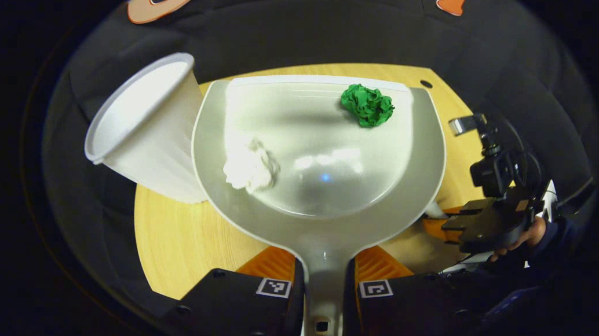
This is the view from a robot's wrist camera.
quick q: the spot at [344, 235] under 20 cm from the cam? Yes
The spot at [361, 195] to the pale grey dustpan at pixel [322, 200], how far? 3.6 cm
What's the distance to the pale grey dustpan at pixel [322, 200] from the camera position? 16.2 cm
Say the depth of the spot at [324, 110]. 16.1 cm
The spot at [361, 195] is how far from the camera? 16.0 cm
